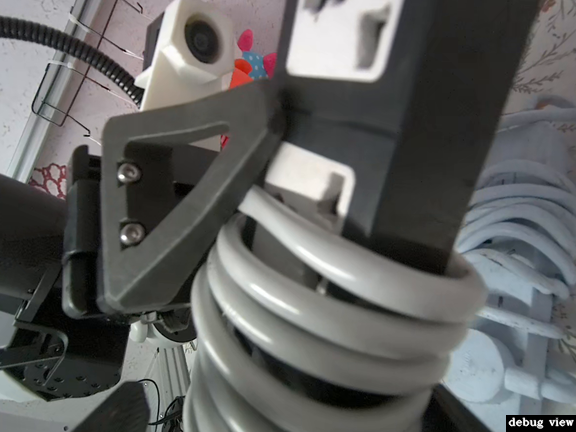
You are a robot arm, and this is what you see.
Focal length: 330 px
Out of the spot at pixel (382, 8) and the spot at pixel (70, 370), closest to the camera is the spot at pixel (382, 8).
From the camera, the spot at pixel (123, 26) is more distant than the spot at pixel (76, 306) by 18 inches.
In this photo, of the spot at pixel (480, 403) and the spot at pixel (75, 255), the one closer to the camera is the spot at pixel (75, 255).
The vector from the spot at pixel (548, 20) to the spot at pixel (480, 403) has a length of 11 inches.
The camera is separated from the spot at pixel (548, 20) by 11 inches.
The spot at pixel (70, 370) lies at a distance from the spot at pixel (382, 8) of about 9 inches.
